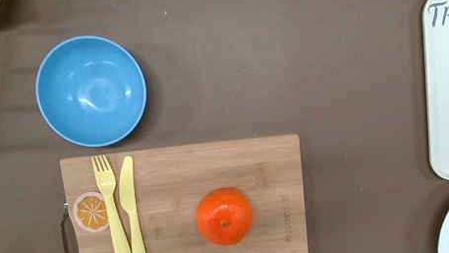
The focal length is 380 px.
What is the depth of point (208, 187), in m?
0.529
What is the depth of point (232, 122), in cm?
53.2
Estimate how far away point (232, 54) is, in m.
0.519
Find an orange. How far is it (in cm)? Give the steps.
Position in the image: (224, 215)
Opposite edges: (224, 187), (224, 244)
Size in pixels = 244 - 187 = 57 px
Actual size ≈ 7.4 cm
Depth = focal length * actual size / size in pixels = 380 * 7.4 / 57 = 49.3 cm
